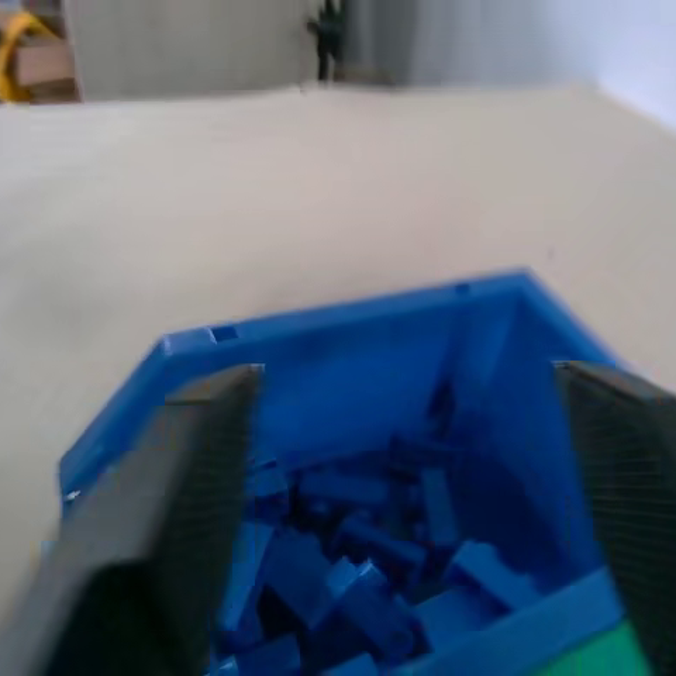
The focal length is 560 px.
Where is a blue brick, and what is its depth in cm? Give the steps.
Position in the image: (400, 559)
Edges: (338, 529), (421, 571)
Span in pixels = √((421 − 338)² + (571 − 529)²) = 93 px
True span ≈ 3.2 cm
Distance = focal length × true span / span in pixels = 560 × 3.2 / 93 = 19.3 cm
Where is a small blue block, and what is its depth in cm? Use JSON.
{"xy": [476, 566], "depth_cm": 18.1}
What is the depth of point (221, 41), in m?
0.817
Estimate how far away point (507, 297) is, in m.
0.220
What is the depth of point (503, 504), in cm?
22.5
